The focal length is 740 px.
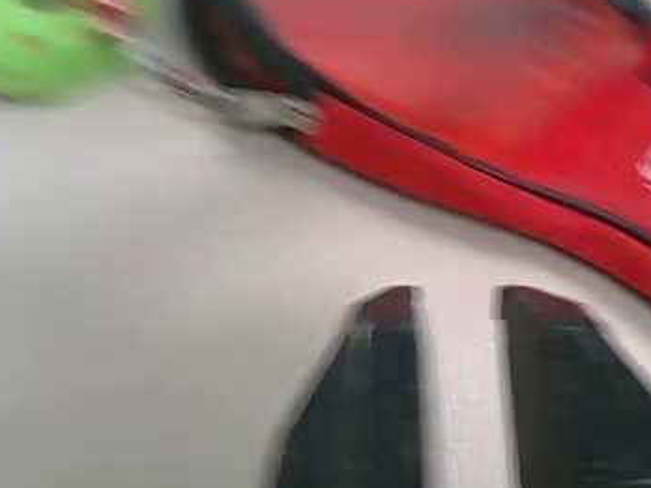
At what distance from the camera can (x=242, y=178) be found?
21.5 centimetres

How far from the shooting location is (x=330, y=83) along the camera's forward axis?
0.21 meters

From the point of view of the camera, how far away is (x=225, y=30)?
22.7 cm

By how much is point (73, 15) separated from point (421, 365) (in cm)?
18.4

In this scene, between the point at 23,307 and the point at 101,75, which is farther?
the point at 101,75

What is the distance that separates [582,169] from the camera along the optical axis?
0.21m

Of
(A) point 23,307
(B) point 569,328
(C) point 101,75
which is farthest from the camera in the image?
(C) point 101,75

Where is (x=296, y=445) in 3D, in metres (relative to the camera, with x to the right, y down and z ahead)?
(-0.003, 0.019, 0.070)

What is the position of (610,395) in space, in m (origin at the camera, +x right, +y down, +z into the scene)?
(0.028, 0.015, 0.071)

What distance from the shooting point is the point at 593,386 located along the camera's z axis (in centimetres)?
7.2

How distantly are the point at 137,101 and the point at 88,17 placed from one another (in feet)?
0.09

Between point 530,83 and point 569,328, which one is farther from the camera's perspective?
point 530,83

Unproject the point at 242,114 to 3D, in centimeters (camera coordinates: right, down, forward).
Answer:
(-2.4, -3.8, 22.4)

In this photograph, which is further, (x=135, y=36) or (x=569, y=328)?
(x=135, y=36)

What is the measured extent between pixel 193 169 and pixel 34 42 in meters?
0.06

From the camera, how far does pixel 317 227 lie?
0.681ft

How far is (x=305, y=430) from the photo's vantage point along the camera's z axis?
7.2 cm

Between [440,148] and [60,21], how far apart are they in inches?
4.50

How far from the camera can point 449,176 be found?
20.2cm

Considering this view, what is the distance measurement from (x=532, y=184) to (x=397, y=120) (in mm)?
41

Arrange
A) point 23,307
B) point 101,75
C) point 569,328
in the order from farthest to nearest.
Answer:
1. point 101,75
2. point 23,307
3. point 569,328

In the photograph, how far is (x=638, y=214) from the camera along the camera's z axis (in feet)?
0.66

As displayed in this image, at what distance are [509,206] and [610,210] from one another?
29 millimetres
